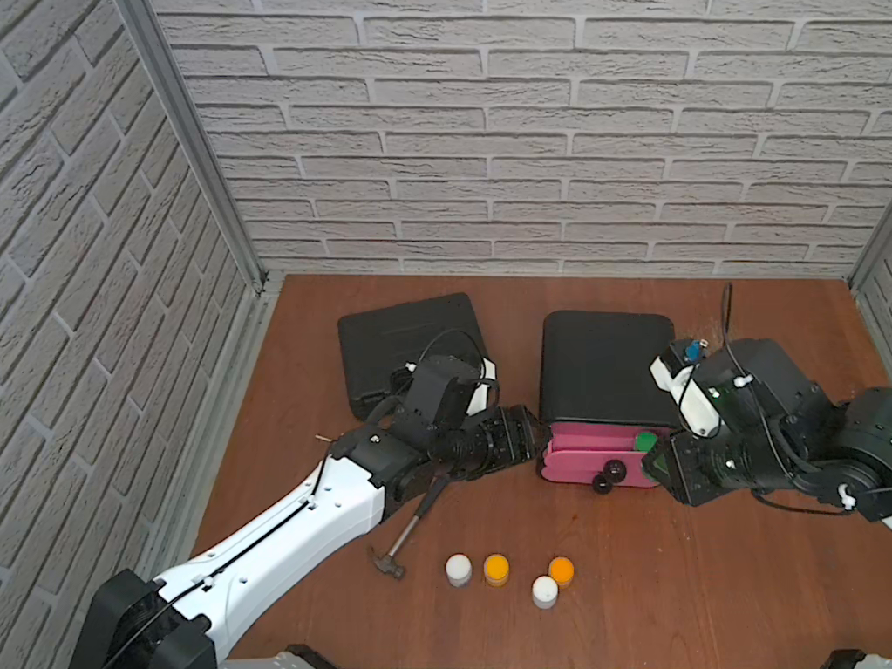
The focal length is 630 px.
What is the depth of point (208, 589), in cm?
44.2
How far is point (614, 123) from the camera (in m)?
1.016
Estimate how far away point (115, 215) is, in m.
0.842
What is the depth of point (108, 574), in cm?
84.8
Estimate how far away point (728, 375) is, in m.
0.475
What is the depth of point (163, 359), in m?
0.960
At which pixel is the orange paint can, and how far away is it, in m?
(561, 569), 0.853 m
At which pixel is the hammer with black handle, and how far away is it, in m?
(389, 563), 0.872 m
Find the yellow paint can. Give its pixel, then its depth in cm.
(496, 570), 84.9 cm
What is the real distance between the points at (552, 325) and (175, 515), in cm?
65.1
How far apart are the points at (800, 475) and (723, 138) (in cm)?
73.5
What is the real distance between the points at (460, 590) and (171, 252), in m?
0.677
